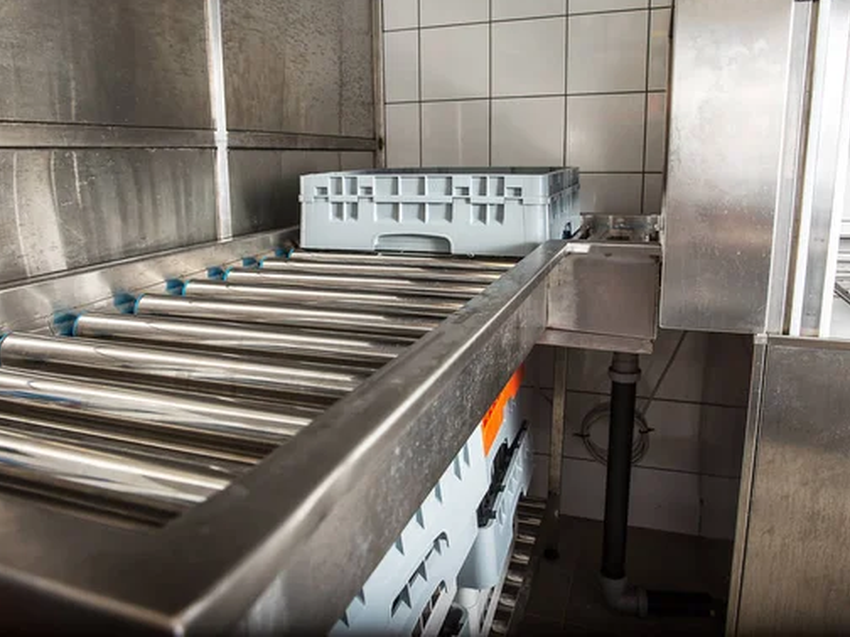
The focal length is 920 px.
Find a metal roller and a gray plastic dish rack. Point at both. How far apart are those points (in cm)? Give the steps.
Metal roller: at (95, 401), depth ≈ 105.9 cm
Gray plastic dish rack: at (439, 211), depth ≈ 176.1 cm
Difference across the image ≈ 52.2 cm
Depth difference = 176.1 - 105.9 = 70.2 cm
Straight-line distance = √(difference across the image² + depth difference²) = √(52.2² + 70.2²) = 87.5 cm
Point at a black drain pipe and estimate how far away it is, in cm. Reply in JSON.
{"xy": [621, 504], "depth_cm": 213.3}
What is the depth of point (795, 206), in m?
1.527
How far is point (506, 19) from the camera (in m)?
2.345
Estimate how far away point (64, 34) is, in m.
1.470
